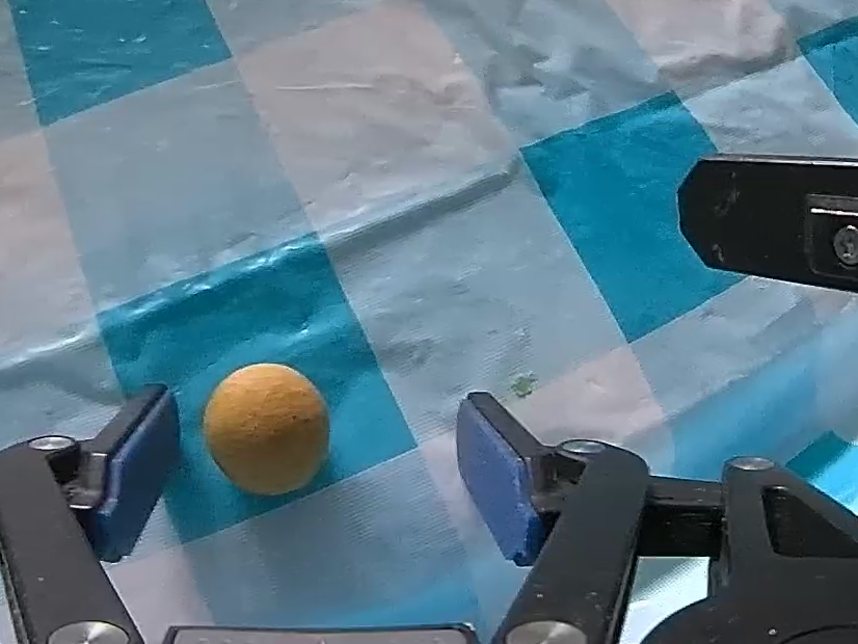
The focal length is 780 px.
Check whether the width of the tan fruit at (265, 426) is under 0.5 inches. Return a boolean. false
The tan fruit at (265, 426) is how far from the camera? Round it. 15 centimeters
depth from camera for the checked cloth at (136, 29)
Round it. 21 centimeters
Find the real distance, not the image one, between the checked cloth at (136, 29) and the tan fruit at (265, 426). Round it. 12 centimeters
